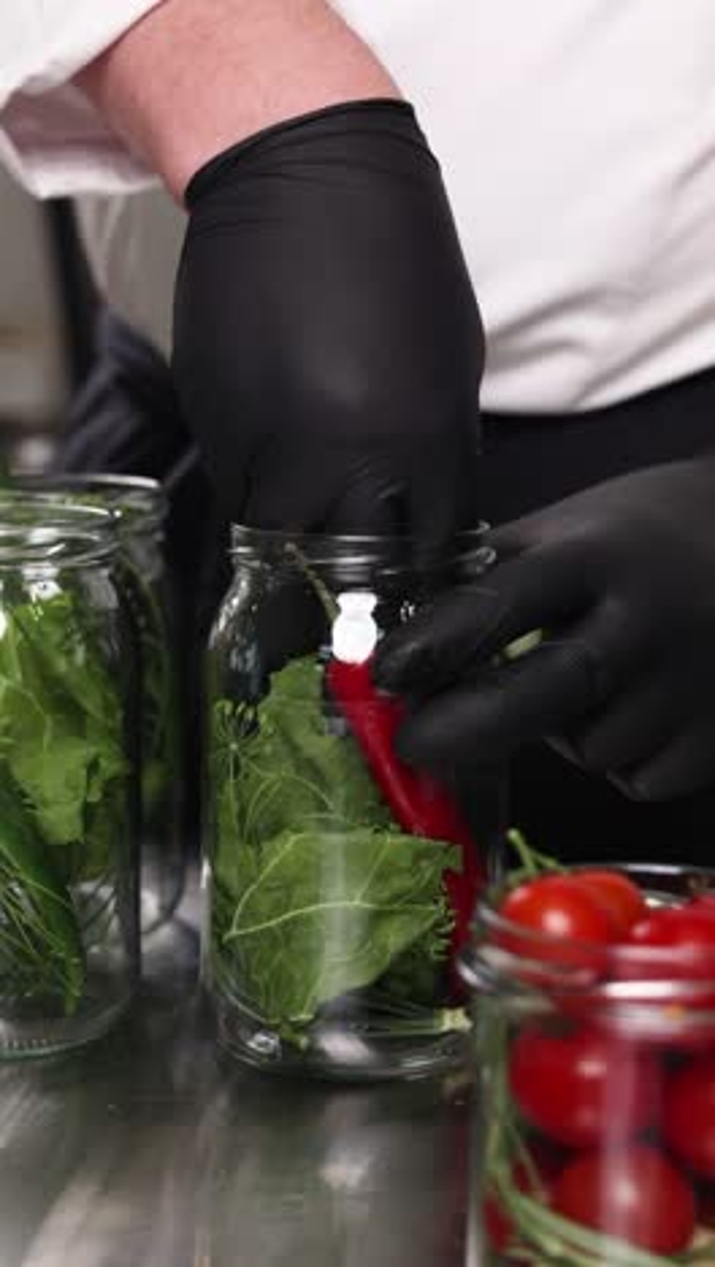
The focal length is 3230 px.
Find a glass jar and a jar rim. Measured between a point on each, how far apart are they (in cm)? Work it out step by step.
Glass jar: pixel (329, 821), depth ≈ 101.7 cm
Jar rim: pixel (339, 545), depth ≈ 103.4 cm
Difference in the image plane ≈ 8.8 cm
Depth difference = 103.4 - 101.7 = 1.7 cm
Straight-line distance = sqrt(difference in the image plane^2 + depth difference^2) = sqrt(8.8^2 + 1.7^2) = 9.0 cm
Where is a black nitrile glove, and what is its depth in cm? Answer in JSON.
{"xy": [331, 328], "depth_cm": 104.5}
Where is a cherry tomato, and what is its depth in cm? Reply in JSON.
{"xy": [583, 1086], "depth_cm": 81.1}
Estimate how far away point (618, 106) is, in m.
1.18
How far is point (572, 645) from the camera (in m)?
1.00
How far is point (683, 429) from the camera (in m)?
1.22
